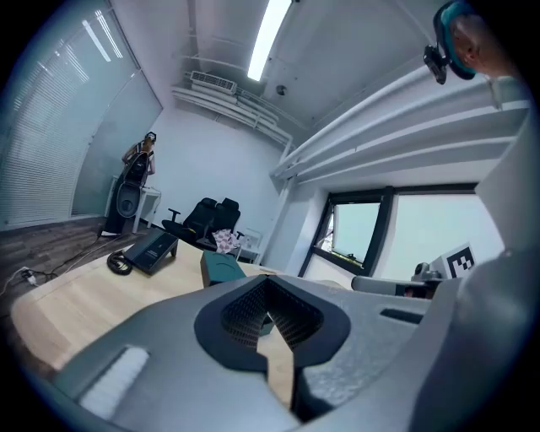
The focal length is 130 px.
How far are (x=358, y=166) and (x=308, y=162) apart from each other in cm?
67.3

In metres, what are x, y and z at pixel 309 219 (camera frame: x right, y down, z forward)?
(0.577, 0.083, 1.802)

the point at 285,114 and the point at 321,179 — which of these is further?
the point at 285,114

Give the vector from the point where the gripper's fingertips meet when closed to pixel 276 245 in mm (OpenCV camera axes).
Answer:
(120, 530, 2237)

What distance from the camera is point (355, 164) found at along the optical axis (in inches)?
49.24

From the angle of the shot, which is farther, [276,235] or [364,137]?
[276,235]

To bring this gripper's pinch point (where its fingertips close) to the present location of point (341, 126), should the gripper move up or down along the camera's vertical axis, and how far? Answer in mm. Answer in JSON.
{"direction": "up", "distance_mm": 831}

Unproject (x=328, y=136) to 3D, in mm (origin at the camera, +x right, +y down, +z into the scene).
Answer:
(587, -775, 1087)

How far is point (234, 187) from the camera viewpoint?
2546 mm

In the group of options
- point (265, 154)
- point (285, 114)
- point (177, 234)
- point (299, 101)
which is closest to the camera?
point (177, 234)

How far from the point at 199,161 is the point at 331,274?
117.34 inches

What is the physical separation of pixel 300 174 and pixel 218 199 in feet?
5.43

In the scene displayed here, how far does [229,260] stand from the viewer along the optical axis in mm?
557

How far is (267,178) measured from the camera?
2761 millimetres

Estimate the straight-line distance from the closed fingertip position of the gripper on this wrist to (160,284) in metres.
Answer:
0.43

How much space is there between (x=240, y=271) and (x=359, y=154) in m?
1.53

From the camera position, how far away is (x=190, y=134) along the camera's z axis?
2.16m

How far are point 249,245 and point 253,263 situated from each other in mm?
422

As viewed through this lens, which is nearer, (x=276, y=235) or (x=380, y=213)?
(x=380, y=213)

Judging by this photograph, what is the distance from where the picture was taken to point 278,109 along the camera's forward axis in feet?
6.86

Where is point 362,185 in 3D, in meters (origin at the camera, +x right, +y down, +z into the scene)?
(1.078, -0.336, 1.272)

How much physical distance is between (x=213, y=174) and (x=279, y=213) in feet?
5.08

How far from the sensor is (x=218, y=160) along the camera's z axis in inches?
94.63

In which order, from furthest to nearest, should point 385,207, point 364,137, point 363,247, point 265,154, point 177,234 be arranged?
point 265,154 > point 177,234 > point 363,247 > point 385,207 > point 364,137

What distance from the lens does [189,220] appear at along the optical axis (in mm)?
2010

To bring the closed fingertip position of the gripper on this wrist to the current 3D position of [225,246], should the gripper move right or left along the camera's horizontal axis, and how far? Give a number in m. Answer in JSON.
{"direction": "left", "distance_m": 0.716}

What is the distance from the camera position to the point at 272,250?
93.85 inches
